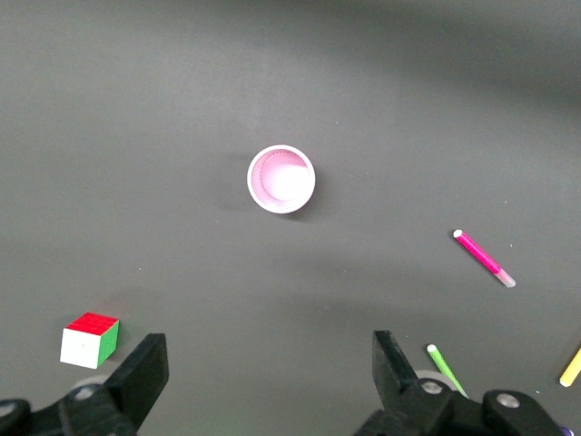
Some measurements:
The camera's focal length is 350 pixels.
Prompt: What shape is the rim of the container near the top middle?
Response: The rim is round, like a circle.

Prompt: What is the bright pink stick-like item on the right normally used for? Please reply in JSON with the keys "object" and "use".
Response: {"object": "marker", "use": "drawing or writing in colour"}

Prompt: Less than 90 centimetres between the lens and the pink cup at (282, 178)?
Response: Yes.

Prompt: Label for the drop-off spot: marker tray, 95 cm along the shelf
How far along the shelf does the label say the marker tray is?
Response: The label says it is 95 cm along the shelf.

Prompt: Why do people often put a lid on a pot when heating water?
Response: A lid traps heat and steam, so the water boils faster.

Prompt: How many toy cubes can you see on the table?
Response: There is one cube.

